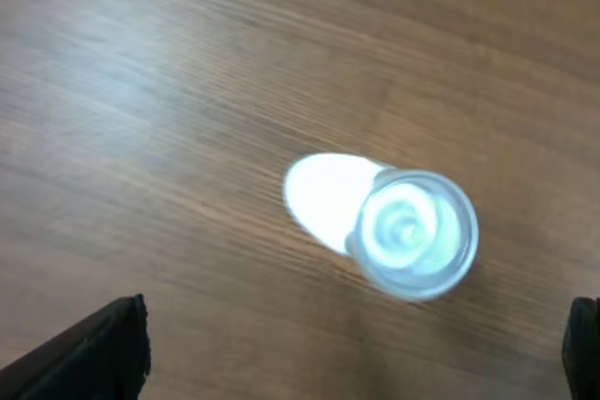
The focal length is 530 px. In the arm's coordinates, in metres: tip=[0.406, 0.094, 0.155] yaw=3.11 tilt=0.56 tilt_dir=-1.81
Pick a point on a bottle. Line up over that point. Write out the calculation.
Bottle: at (389, 215)
Going straight down, the gripper lands at: (315, 234)
Gap right in the picture ≈ 0.013 m
Gap up in the picture ≈ 0.016 m
Picture right, in the arm's axes = (cos(yaw), sin(yaw)) = (cos(3.11), sin(3.11)) = (-1.000, 0.032)
Picture up, in the arm's axes = (-sin(yaw), cos(yaw)) = (-0.032, -1.000)
Move = gap right × picture right + gap up × picture up = 0.013 × (-1.000, 0.032) + 0.016 × (-0.032, -1.000) = (-0.014, -0.016) m
Target = tip + move = (0.406, 0.094) + (-0.014, -0.016) = (0.392, 0.078) m
Length of the move = √((-0.014)² + (-0.016)²) = 0.021 m
Lined up already (within 0.02 m)? 0.021 ≥ 0.02, so no
